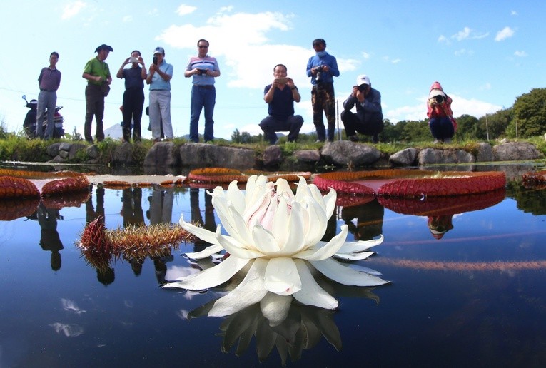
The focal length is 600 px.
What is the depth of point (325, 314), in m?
2.834
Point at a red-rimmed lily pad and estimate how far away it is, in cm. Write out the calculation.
Location: (410, 182)
Endpoints: (313, 181), (504, 182)
Size in pixels = √((504 − 313)² + (182 − 181)²) = 191 px
True size ≈ 147.9 cm
Depth = focal length × true size / size in pixels = 600 × 147.9 / 191 = 464.6 cm
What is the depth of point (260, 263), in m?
2.954
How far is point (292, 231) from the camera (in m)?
2.877
